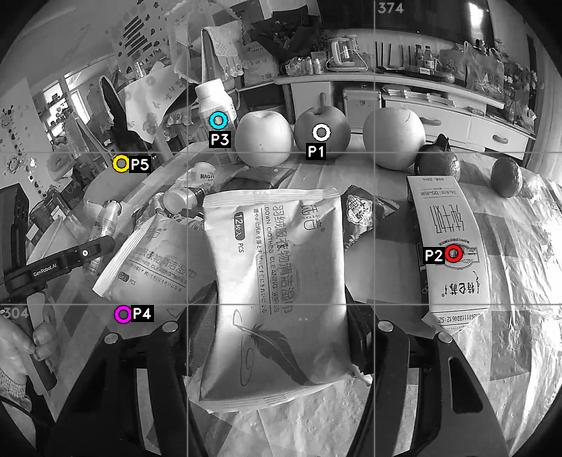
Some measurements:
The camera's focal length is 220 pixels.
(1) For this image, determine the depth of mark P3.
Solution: 264 millimeters or so.
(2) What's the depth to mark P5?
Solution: 573 millimeters, roughly.
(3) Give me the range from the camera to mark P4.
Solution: About 164 millimeters from the camera.
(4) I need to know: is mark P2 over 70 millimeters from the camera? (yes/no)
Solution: yes
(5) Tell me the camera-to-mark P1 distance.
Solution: Somewhere near 241 millimeters.
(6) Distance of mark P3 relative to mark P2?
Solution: The distance is about 306 millimeters.
